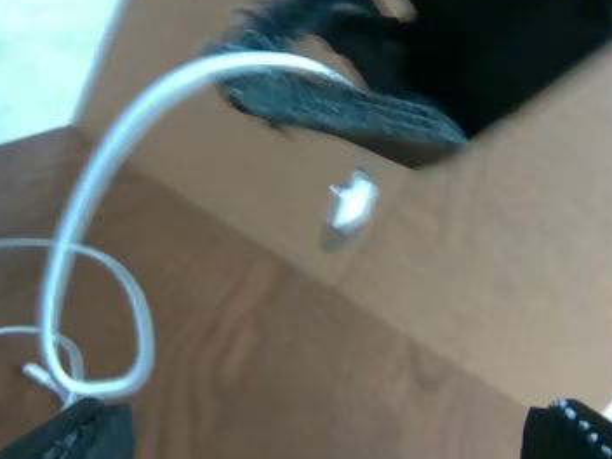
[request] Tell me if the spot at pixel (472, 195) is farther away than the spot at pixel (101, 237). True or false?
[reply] True
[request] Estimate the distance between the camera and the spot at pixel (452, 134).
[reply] 6.4 inches
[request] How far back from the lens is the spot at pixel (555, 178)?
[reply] 26.3 inches
